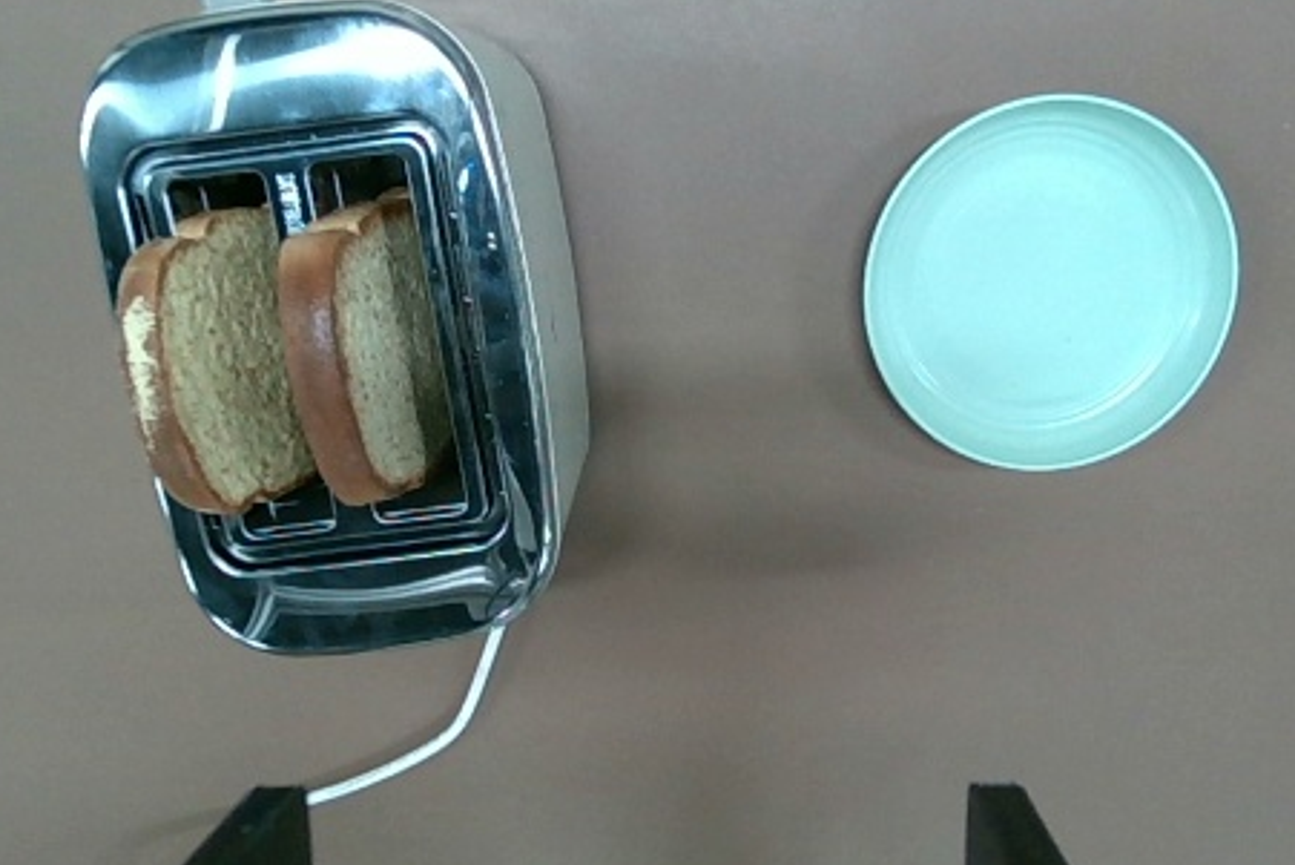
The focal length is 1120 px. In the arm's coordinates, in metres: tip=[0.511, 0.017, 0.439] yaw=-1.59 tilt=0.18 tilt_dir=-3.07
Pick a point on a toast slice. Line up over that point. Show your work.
Toast slice: pixel (196, 294)
Going straight down, the gripper lands at: (678, 282)
Error right in the picture ≈ -0.165 m
Error up in the picture ≈ 0.036 m
Picture right, in the arm's axes = (cos(yaw), sin(yaw)) = (cos(-1.59), sin(-1.59)) = (-0.019, -1.000)
Picture up, in the arm's axes = (-sin(yaw), cos(yaw)) = (1.000, -0.019)
Move = error right × picture right + error up × picture up = -0.165 × (-0.019, -1.000) + 0.036 × (1.000, -0.019) = (0.039, 0.164) m
Goal = tip + move = (0.511, 0.017) + (0.039, 0.164) = (0.550, 0.181) m
Length of the move = √(0.039² + 0.164²) = 0.169 m
Lined up to begin with (within 0.02 m)? 0.169 ≥ 0.02, so no
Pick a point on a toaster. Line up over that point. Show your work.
Toaster: pixel (297, 107)
Going straight down, the gripper lands at: (678, 282)
Error right in the picture ≈ -0.131 m
Error up in the picture ≈ 0.099 m
Picture right, in the arm's axes = (cos(yaw), sin(yaw)) = (cos(-1.59), sin(-1.59)) = (-0.019, -1.000)
Picture up, in the arm's axes = (-sin(yaw), cos(yaw)) = (1.000, -0.019)
Move = error right × picture right + error up × picture up = -0.131 × (-0.019, -1.000) + 0.099 × (1.000, -0.019) = (0.101, 0.129) m
Goal = tip + move = (0.511, 0.017) + (0.101, 0.129) = (0.612, 0.146) m
Length of the move = √(0.101² + 0.129²) = 0.164 m
Lined up to begin with (within 0.02 m)? 0.164 ≥ 0.02, so no
